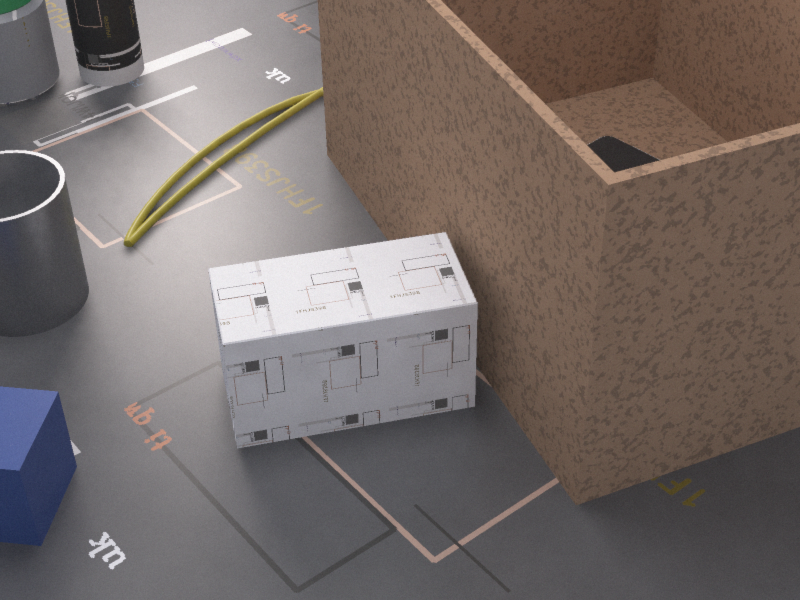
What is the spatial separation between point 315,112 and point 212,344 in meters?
0.294

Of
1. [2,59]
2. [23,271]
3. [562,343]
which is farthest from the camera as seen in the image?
[2,59]

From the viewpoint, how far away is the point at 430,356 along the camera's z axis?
30.34 inches

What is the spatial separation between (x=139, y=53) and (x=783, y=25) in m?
0.534

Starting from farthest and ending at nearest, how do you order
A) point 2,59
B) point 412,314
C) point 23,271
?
point 2,59
point 23,271
point 412,314

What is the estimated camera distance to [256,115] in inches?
41.94

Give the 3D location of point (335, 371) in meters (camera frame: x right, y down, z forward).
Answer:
(-0.038, 0.042, 0.761)

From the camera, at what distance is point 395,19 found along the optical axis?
806 millimetres

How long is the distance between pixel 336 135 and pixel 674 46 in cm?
29.3

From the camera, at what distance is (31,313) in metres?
0.856

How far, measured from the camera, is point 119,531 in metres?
0.734

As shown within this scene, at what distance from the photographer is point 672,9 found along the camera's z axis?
1051 millimetres

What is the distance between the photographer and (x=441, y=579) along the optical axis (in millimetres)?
704

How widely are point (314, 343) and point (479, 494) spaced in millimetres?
129

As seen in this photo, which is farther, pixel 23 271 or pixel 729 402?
pixel 23 271

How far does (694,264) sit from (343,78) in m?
0.363

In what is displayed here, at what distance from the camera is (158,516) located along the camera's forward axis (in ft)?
2.434

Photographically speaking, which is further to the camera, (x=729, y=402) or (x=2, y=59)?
(x=2, y=59)

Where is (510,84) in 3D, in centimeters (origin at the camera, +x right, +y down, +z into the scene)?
(5.7, -11.2, 67.5)

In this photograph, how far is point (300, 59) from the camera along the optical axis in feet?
3.768

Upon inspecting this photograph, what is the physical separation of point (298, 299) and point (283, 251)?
180 millimetres

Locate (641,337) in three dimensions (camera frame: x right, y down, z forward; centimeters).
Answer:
(12.5, 1.9, 67.8)
